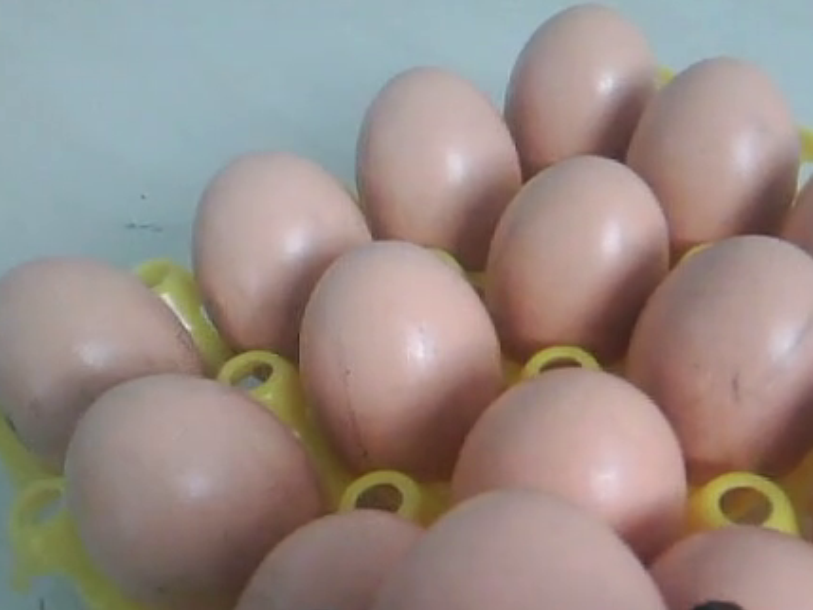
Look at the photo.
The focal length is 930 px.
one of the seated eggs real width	4 centimetres
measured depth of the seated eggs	18 centimetres
